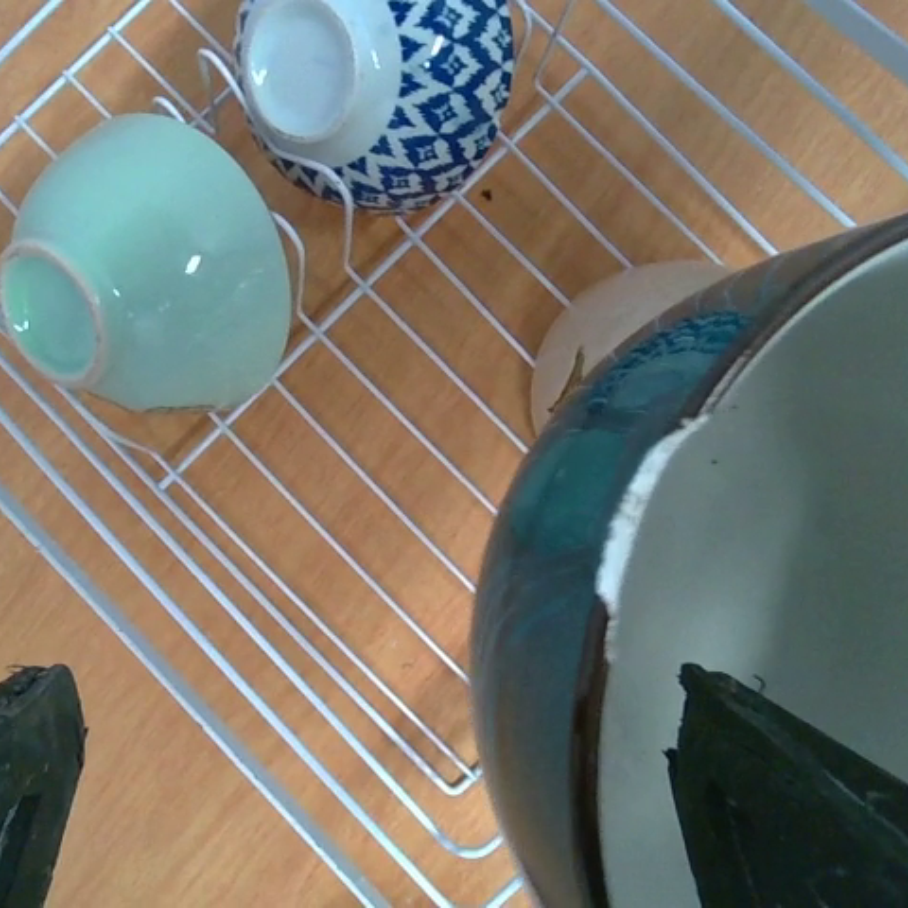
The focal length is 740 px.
Prompt: If the pale green bowl seen at column 142, row 284 were pushed directly away from the centre of the photo, which way would it move in the image, right or left?
Response: left

Prompt: Which way should the wrist camera pan, right or left, to bring the beige bowl seen at column 623, row 303 to the middle of the image?
Response: right

Prompt: If air were blown at the beige bowl seen at column 623, row 303 from the photo's middle outward, which way would the beige bowl seen at column 623, row 303 be pushed, left or right?
Response: right

Prompt: Should someone behind the camera, looking the same way, grab the pale green bowl seen at column 142, row 284 with their right or left hand to avoid reaching across their body?
Response: left

